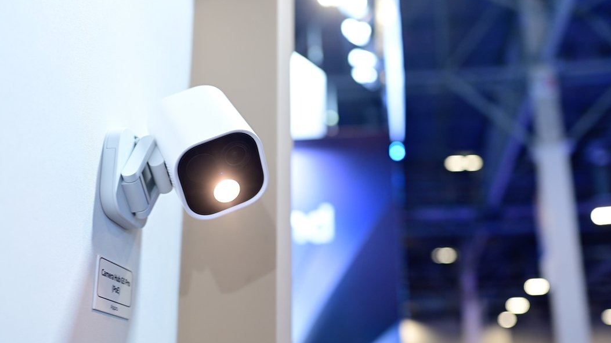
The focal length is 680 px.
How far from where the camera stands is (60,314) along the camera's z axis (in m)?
1.03

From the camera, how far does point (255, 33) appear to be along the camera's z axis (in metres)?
1.77

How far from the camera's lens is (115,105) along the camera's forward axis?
1291mm

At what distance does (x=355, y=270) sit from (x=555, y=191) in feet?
14.7

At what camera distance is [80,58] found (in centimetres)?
115

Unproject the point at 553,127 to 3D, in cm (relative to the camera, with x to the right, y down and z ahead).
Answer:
(277, -49, 765)

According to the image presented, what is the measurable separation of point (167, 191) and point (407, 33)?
7.58 meters

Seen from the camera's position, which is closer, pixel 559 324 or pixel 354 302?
pixel 354 302

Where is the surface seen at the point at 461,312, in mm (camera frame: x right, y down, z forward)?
(4169, 3760, 18206)

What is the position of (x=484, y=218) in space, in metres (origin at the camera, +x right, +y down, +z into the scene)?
(3.29, 0.87, 12.54)

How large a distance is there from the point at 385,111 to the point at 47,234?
7460 mm

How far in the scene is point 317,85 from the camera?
194 inches

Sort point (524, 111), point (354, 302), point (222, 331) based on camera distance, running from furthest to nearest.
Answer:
point (524, 111) → point (354, 302) → point (222, 331)

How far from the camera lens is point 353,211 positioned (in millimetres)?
3943

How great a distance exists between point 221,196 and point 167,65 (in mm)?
507

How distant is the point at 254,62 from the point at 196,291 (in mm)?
598

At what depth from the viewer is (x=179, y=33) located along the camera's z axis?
169cm

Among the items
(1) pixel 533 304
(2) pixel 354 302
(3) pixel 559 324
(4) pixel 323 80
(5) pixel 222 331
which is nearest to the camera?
(5) pixel 222 331

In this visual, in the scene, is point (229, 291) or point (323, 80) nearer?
point (229, 291)

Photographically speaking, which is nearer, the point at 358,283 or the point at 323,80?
the point at 358,283

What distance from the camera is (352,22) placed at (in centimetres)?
569

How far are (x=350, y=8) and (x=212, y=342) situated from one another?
417cm

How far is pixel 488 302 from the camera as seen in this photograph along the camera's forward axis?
18.9 m
